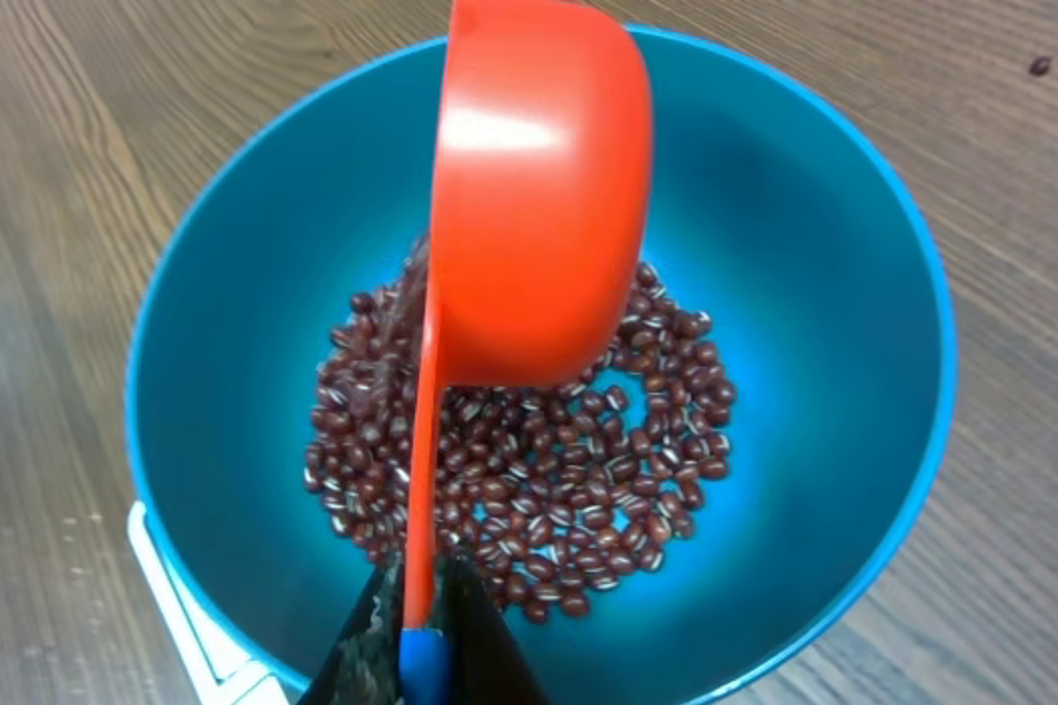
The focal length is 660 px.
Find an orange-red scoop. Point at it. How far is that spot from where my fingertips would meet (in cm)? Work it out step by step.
Where the fingertips would meet: at (441, 599), depth ≈ 9.5 cm
Orange-red scoop: at (543, 154), depth ≈ 8.5 cm
Ahead = object depth − fingertip depth = 8.5 − 9.5 = -1.0 cm
Right of the fingertips ≈ 1.3 cm
Down from the fingertips ≈ -6.1 cm
Total distance = √(ahead² + right² + down²) = √((-1.0)² + 1.3² + (-6.1)²) = 6.3 cm
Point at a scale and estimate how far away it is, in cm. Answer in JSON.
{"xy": [242, 695], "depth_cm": 19.3}
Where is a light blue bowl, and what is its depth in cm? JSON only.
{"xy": [790, 248], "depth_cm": 16.3}
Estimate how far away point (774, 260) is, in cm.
17.0
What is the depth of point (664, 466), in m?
0.170
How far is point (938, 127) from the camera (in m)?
0.258
